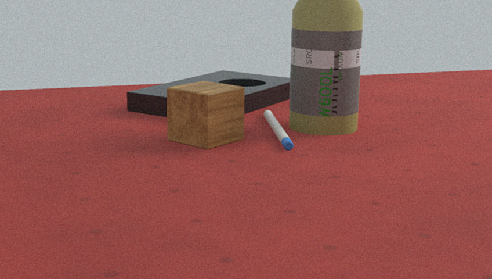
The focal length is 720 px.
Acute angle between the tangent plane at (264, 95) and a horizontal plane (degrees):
90 degrees
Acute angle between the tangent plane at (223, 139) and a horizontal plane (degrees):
90 degrees
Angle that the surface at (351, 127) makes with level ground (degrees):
90 degrees
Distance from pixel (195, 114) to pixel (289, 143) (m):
0.07 m
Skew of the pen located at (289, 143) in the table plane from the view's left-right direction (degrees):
84 degrees
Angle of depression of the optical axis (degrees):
14 degrees
